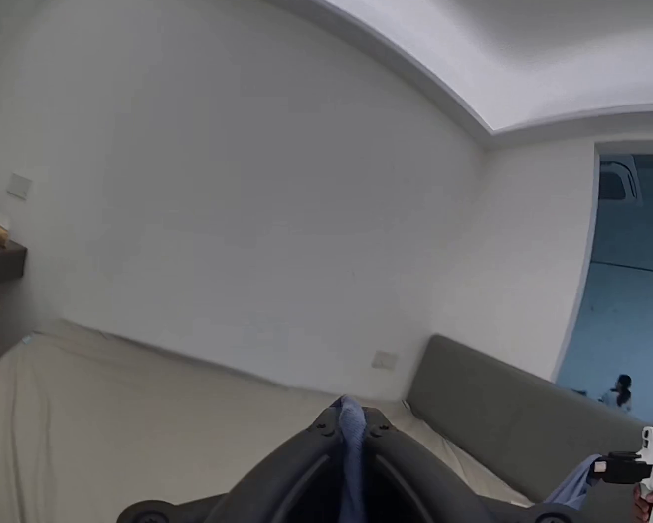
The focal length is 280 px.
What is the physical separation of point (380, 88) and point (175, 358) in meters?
1.75

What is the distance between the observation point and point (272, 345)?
1.32 meters

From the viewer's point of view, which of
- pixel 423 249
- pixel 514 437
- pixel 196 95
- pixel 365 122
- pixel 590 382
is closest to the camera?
pixel 514 437

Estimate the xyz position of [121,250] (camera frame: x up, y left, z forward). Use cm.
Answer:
(7.1, 90.2, 104.2)

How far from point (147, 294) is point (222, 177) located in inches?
24.06

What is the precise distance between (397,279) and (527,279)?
71.9 centimetres

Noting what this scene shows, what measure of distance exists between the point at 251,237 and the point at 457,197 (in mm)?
1280

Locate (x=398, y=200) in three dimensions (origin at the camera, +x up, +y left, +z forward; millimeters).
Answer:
(343, -391, 1509)

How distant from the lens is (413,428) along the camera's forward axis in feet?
4.10

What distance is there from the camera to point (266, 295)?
129.4 centimetres

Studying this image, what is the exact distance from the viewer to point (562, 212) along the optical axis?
1.12 meters

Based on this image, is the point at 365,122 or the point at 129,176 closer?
the point at 129,176

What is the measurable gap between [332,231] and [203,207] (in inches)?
24.42

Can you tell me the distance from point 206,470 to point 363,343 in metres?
1.07

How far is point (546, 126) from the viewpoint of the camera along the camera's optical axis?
1.20 meters

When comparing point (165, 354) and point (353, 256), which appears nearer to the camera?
point (165, 354)

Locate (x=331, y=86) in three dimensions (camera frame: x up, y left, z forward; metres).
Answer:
(0.917, -0.009, 1.312)

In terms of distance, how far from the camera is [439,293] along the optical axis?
5.453 feet

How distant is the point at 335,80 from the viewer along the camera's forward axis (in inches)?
51.73

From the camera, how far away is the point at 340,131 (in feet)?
4.44

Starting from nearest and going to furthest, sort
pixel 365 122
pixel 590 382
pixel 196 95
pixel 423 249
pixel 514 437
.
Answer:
pixel 514 437, pixel 196 95, pixel 365 122, pixel 423 249, pixel 590 382

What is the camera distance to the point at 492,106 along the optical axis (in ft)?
5.36

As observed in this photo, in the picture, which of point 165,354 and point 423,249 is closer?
point 165,354
